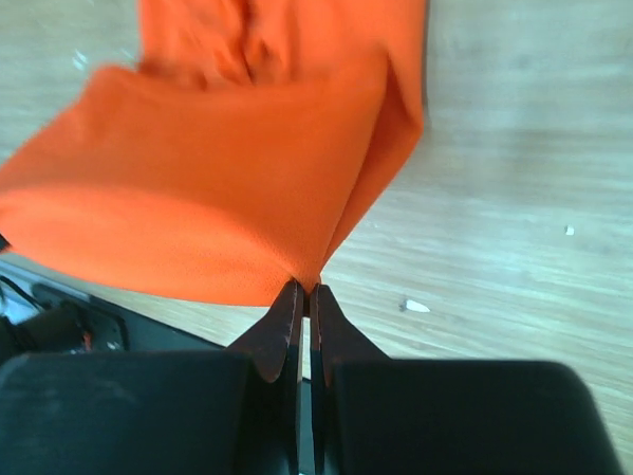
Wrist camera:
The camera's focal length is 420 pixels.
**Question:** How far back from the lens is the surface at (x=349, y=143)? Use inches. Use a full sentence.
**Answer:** Measured from the camera, the surface at (x=349, y=143) is 7.9 inches away.

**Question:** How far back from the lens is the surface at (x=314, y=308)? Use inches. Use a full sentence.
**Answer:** Measured from the camera, the surface at (x=314, y=308) is 4.4 inches away.

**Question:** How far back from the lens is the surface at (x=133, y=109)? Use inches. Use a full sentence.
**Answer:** Measured from the camera, the surface at (x=133, y=109) is 10.9 inches away.

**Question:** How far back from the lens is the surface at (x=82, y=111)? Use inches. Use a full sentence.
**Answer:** Measured from the camera, the surface at (x=82, y=111) is 10.7 inches away.

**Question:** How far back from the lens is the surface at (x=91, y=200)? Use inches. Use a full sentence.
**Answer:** Measured from the camera, the surface at (x=91, y=200) is 7.7 inches away.

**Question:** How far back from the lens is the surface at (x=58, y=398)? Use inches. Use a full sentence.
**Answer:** Measured from the camera, the surface at (x=58, y=398) is 1.3 inches away.

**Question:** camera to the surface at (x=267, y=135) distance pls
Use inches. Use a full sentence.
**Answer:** In this image, the depth of the surface at (x=267, y=135) is roughly 8.7 inches.

